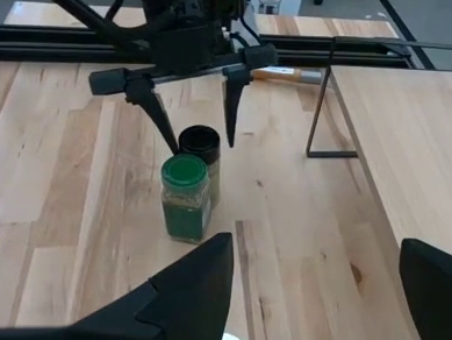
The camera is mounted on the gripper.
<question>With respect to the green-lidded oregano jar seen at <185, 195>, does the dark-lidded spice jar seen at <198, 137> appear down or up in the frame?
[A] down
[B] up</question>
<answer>B</answer>
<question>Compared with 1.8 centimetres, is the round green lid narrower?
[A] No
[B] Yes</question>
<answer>A</answer>
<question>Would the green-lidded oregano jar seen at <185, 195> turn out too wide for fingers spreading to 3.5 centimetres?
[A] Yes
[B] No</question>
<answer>A</answer>
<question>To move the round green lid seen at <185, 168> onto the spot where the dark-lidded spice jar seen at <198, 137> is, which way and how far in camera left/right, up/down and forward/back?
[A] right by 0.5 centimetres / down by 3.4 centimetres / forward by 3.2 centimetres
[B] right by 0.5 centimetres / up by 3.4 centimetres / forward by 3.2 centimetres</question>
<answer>B</answer>
